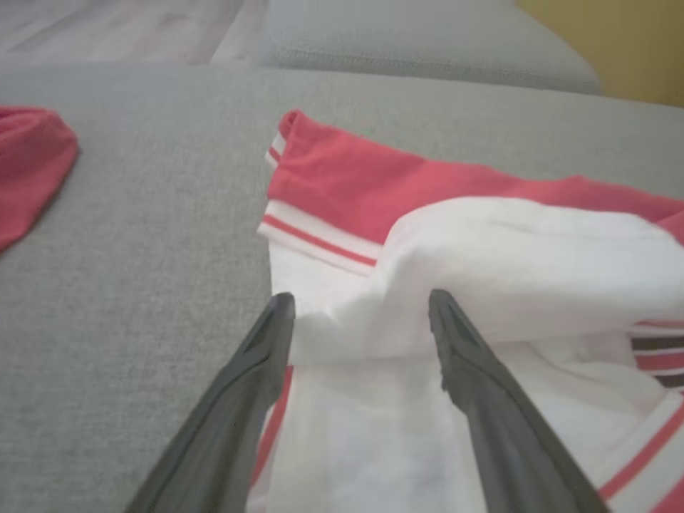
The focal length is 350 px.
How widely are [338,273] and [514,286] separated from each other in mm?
63

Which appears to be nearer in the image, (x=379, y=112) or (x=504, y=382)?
(x=504, y=382)

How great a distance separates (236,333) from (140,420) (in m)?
0.040

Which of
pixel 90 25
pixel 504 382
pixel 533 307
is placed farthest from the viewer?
pixel 90 25

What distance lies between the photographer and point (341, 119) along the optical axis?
9.56 inches

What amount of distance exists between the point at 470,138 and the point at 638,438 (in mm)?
193

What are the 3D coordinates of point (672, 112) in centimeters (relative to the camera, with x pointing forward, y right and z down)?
(32.4, 33.2, -14.6)

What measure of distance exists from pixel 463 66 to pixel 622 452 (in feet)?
1.725

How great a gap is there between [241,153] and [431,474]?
0.186 m

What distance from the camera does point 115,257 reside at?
0.150m

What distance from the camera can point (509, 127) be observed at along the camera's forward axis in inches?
9.93

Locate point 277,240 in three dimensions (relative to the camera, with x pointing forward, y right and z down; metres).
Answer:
(0.138, -0.025, -0.006)

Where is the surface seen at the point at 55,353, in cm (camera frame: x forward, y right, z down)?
(12.3, -10.1, 3.4)

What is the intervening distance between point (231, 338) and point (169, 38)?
173.3cm

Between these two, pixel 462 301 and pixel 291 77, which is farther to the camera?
pixel 291 77

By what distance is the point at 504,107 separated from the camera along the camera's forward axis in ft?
0.926

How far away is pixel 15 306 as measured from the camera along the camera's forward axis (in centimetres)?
13.3

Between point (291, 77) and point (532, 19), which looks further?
point (532, 19)

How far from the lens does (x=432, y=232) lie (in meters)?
0.108

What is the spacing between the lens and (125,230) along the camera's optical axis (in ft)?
0.529

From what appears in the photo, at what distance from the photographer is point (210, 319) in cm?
13.3

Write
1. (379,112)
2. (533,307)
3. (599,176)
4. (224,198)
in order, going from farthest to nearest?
1. (379,112)
2. (599,176)
3. (224,198)
4. (533,307)

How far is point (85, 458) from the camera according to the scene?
103 mm
